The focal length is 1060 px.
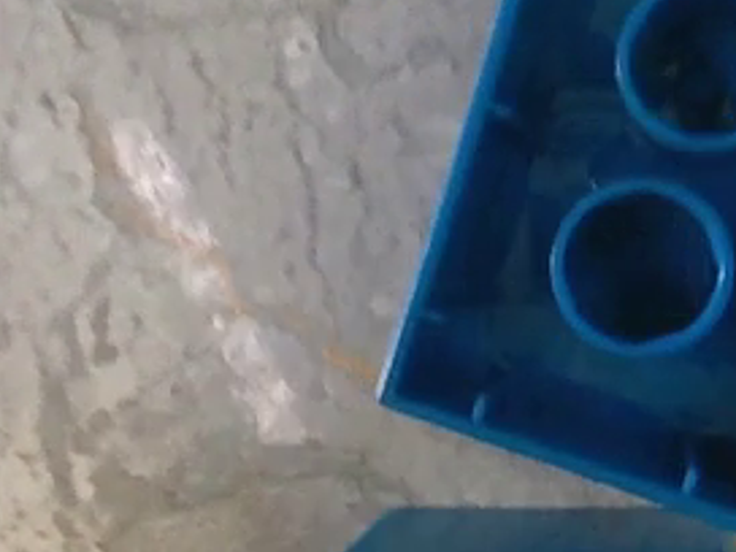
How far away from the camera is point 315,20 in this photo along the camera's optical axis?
0.342 ft

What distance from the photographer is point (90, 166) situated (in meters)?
0.11

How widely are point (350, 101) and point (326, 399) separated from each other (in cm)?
2.9

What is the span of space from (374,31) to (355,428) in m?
0.04

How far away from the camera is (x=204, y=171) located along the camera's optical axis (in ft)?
0.35

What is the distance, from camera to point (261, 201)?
0.11 meters

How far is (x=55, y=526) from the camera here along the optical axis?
11.2 cm

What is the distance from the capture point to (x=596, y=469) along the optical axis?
79 millimetres

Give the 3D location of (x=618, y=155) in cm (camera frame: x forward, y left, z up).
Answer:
(9.4, -2.3, 1.1)

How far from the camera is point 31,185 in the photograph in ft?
0.37

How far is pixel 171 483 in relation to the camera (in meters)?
0.11

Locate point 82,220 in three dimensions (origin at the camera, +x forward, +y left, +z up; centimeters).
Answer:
(11.1, 2.9, 0.6)

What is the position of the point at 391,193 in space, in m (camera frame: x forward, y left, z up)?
(0.103, -0.002, 0.008)

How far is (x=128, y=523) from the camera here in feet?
0.36

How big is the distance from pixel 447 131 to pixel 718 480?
0.135ft

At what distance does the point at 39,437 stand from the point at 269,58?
0.05 metres

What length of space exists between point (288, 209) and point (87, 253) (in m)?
0.02
